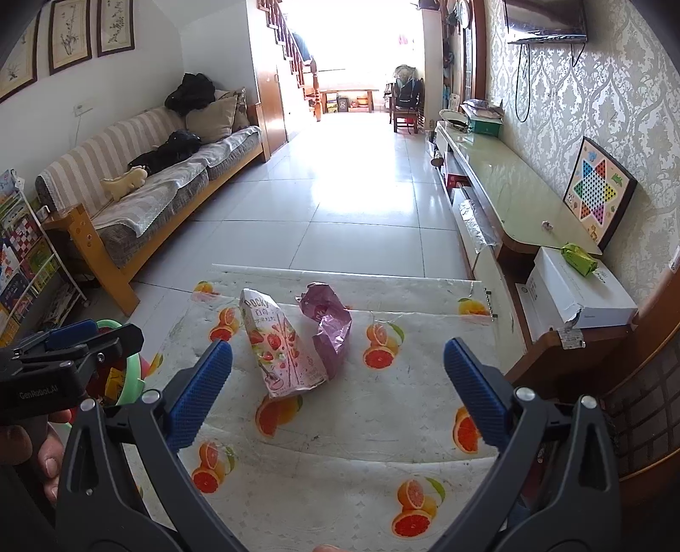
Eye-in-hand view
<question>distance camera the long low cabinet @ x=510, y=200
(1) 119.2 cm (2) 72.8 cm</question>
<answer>2</answer>
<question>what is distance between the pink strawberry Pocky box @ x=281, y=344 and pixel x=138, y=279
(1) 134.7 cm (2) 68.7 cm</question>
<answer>1</answer>
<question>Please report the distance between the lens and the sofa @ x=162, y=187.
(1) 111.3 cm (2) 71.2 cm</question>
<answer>1</answer>
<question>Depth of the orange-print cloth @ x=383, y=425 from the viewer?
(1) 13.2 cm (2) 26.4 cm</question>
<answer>2</answer>
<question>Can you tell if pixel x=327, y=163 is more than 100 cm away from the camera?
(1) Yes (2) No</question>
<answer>1</answer>
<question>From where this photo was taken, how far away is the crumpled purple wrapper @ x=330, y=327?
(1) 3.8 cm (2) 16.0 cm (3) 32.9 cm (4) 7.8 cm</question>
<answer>3</answer>
